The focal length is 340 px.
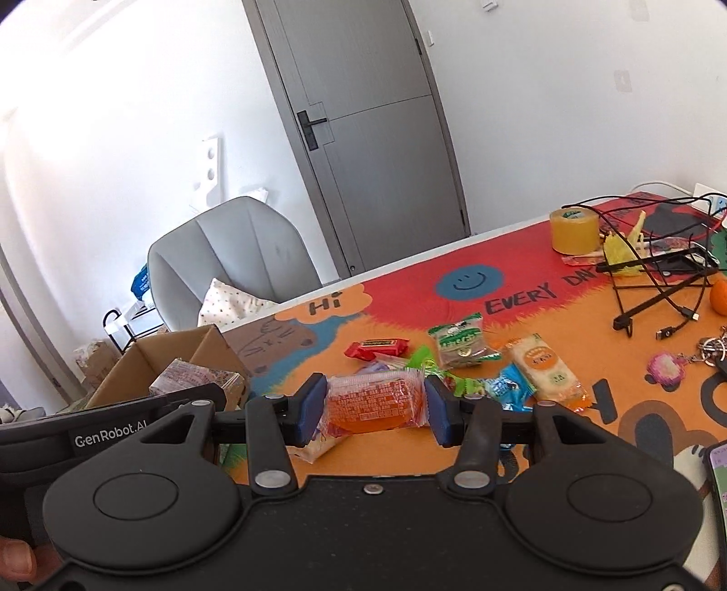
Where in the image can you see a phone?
(719, 463)

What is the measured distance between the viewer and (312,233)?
1.872 meters

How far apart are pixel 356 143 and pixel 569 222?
1.514m

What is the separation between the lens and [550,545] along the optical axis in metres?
0.036

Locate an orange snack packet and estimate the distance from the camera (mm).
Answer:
(375, 403), 125 mm

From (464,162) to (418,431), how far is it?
1.700m

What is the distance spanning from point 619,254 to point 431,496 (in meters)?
0.429

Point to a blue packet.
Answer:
(506, 386)

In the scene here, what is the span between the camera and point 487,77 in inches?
41.74

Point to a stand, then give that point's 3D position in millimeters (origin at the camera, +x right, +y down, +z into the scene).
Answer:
[665,298], at (321, -2, 271)

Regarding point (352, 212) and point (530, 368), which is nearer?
point (530, 368)

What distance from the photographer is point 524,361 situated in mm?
266

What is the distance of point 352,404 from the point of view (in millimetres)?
126

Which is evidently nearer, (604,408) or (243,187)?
(604,408)

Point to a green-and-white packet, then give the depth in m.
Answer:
(460, 344), 0.315 m

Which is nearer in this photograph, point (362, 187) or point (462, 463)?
point (462, 463)

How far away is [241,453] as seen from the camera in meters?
0.291

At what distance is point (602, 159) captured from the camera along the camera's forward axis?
687 mm

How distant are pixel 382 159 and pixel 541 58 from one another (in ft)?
3.668

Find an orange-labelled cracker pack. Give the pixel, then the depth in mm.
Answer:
(544, 368), 252 mm

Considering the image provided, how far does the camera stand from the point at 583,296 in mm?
342

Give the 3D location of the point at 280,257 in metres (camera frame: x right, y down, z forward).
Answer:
(-0.262, -0.118, 0.927)

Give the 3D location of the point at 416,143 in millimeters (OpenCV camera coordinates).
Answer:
(235, -858, 1721)
